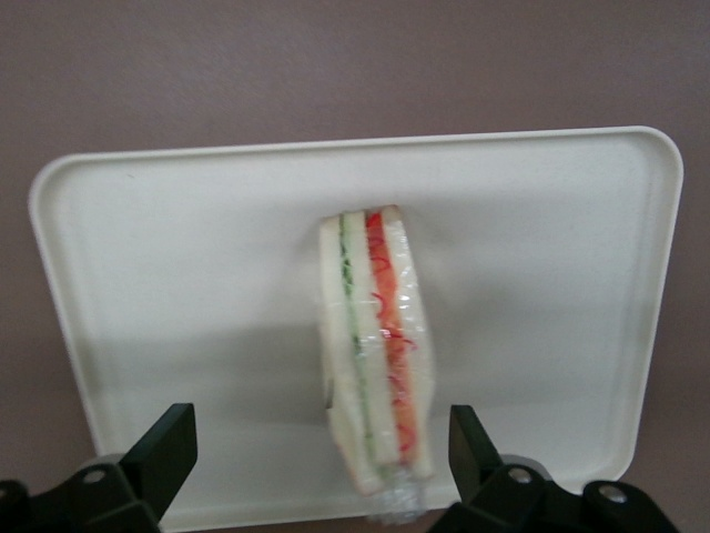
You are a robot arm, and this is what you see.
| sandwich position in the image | (x=374, y=353) |
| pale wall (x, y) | not in view |
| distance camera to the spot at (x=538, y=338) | 29.4 centimetres |
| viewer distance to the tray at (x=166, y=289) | 26.4 centimetres |
